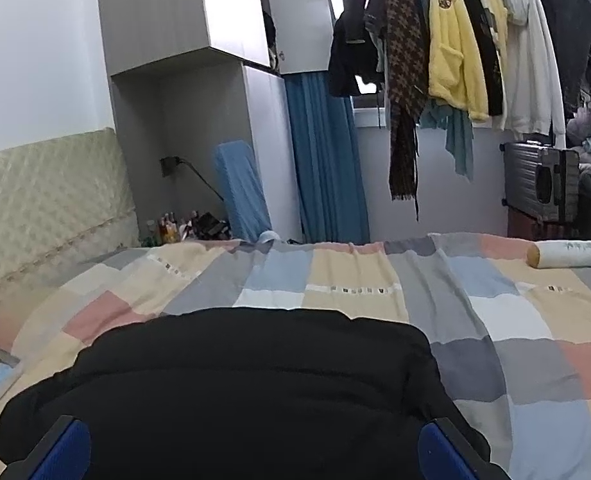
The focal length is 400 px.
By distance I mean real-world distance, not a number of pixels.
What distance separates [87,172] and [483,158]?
223.4cm

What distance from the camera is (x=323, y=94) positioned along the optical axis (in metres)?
2.31

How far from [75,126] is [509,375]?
1.53 meters

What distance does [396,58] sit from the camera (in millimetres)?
1306

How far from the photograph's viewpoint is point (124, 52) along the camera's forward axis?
4.329ft

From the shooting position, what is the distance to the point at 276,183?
2.04m

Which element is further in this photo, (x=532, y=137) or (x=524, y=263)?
(x=532, y=137)

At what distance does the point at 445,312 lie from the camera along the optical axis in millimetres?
743

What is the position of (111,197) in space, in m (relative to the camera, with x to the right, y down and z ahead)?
(-0.659, -0.174, 1.324)

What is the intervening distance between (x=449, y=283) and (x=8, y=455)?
888mm

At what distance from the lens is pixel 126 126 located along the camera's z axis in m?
1.48

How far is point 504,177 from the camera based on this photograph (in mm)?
2308

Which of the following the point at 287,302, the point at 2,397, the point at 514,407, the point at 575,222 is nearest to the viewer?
the point at 514,407

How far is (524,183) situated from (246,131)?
154.6 cm

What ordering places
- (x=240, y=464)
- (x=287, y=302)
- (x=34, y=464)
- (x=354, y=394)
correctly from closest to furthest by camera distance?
(x=34, y=464) → (x=240, y=464) → (x=354, y=394) → (x=287, y=302)

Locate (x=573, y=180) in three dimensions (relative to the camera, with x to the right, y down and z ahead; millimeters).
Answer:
(1453, -371, 1667)

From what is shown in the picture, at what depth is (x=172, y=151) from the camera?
179.4 centimetres

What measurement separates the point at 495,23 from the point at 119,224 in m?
1.64

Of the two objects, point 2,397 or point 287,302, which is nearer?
point 2,397

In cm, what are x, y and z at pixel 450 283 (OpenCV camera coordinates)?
(35.8, 8.9, 85.7)

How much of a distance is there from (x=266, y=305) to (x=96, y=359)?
49.5 cm

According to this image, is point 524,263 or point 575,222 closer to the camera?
point 524,263

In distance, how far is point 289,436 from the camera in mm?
309
